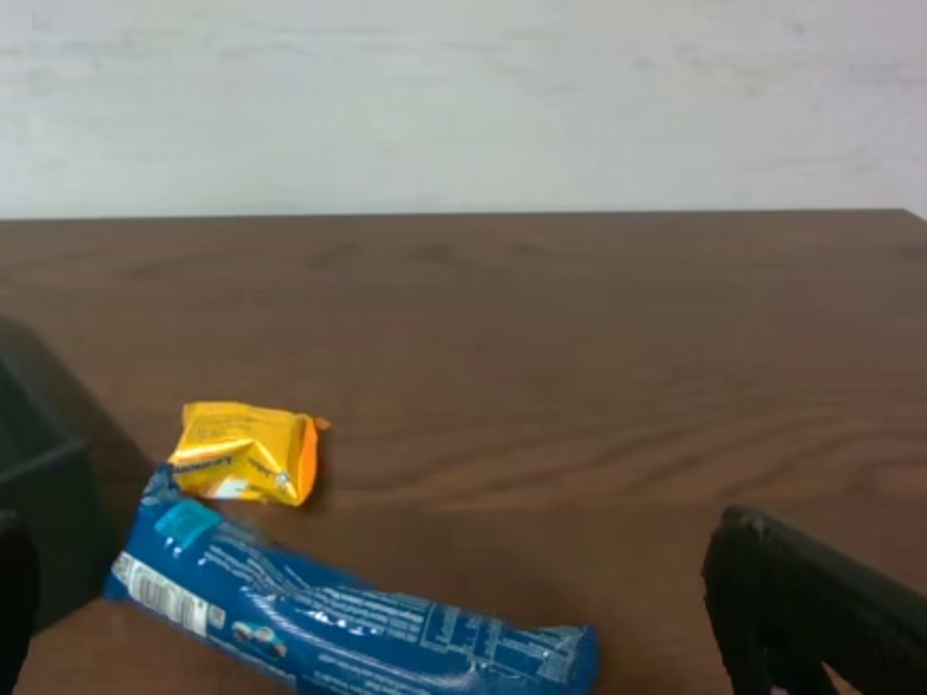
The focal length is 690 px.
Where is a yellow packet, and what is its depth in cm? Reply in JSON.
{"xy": [241, 459], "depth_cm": 30.8}
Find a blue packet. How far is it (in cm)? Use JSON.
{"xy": [342, 638], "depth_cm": 22.2}
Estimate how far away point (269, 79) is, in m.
0.56
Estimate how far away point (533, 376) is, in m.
0.41
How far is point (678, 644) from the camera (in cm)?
26.0
